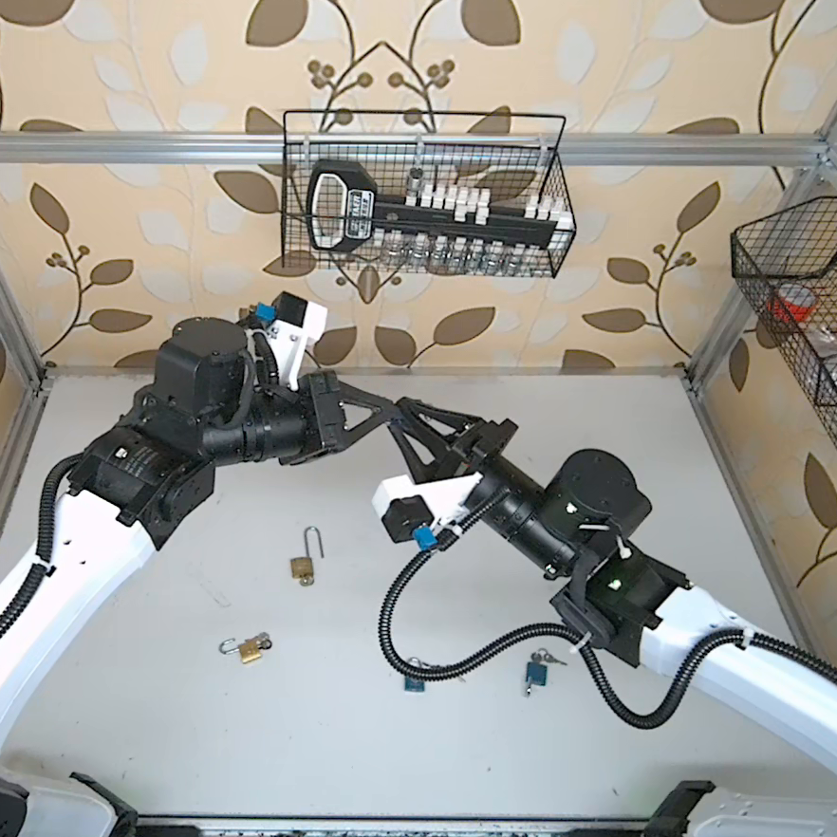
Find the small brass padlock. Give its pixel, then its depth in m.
(250, 649), 0.906 m
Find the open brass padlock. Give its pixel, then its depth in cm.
(302, 568), 98.4 cm
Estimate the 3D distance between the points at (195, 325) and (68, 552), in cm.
18.6
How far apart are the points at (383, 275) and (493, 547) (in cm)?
62.5
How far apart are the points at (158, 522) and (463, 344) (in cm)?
84.4
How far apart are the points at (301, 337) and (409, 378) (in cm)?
68.2
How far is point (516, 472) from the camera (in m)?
0.613
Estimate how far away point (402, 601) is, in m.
0.560
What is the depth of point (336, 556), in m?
0.997
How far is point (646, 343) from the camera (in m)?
1.226
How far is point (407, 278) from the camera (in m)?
1.128
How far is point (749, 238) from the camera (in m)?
0.868
